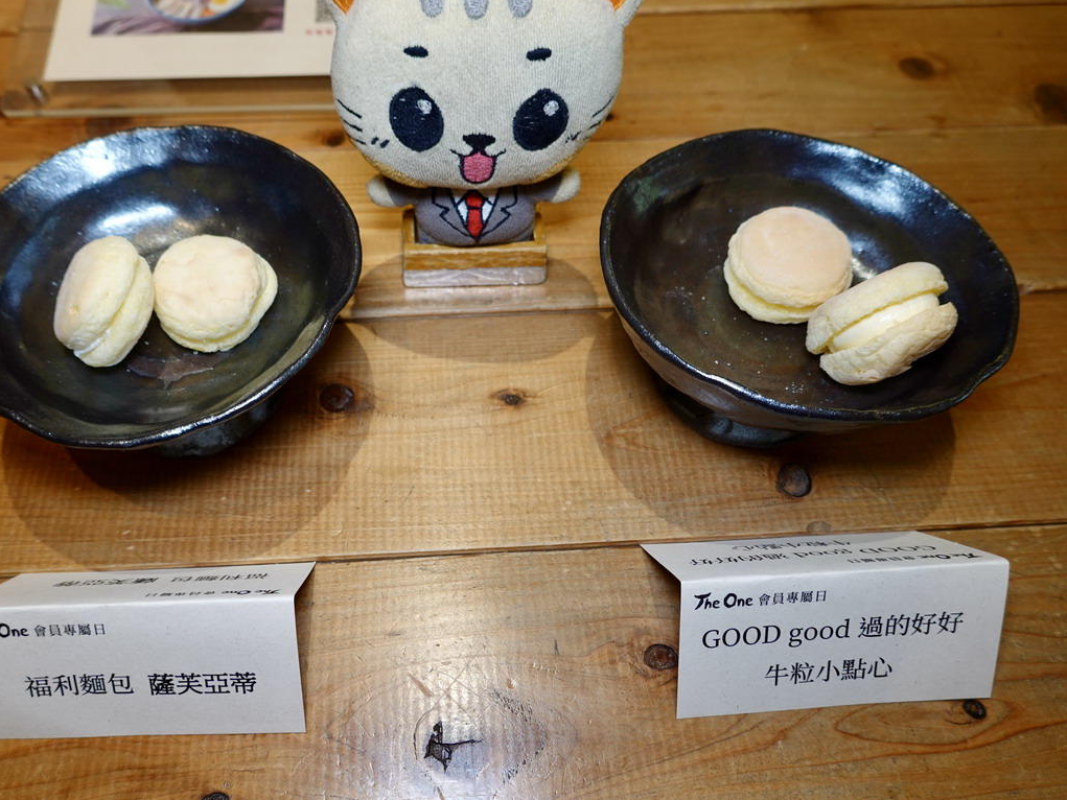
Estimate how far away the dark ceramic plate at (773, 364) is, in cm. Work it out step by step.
Edges: (606, 288), (1017, 288)
Actual size ≈ 15.9 cm
Apparent size = 1017 - 606 = 411 px
Focal length ≈ 840 px
Depth = focal length * actual size / apparent size = 840 * 15.9 / 411 = 32.5 cm
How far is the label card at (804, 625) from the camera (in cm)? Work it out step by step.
Edges: (679, 629), (1005, 614)
Actual size ≈ 10.8 cm
Apparent size = sqrt((1005 - 679)^2 + (629 - 614)^2) = 326 px
Depth = focal length * actual size / apparent size = 840 * 10.8 / 326 = 27.8 cm
